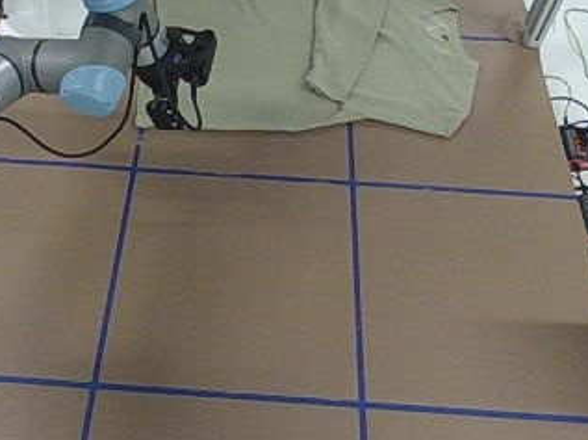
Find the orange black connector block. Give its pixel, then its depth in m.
(577, 138), 1.379 m
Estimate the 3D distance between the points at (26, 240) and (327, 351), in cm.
53.4
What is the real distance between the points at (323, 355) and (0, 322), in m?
0.509
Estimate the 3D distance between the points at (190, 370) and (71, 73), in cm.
47.3
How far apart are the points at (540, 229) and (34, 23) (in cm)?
107.3
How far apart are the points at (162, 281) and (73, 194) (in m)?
0.242
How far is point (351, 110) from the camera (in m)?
1.320
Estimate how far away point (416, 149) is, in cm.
128.7
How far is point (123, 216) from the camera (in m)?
1.196
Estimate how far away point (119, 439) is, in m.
0.981
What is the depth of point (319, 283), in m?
1.123
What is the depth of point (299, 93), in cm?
136.8
